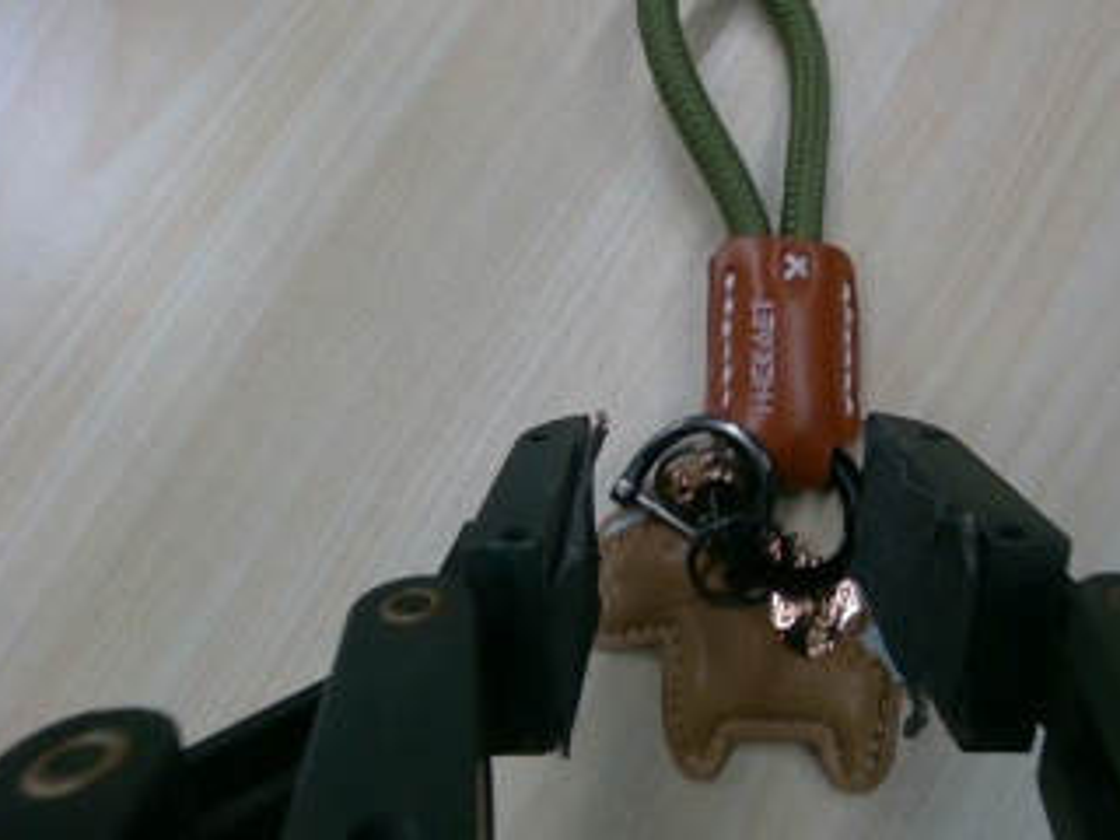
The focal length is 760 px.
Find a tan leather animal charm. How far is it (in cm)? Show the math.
Pixel: (747, 691)
Opposite edges: (676, 760), (765, 613)
Size in pixels = sqrt((765 - 676)^2 + (760 - 613)^2) = 172 px
True size ≈ 2.7 cm
Depth = focal length * true size / size in pixels = 760 * 2.7 / 172 = 11.9 cm
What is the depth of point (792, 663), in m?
0.116
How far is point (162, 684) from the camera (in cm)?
13.2
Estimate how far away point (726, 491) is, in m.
0.118
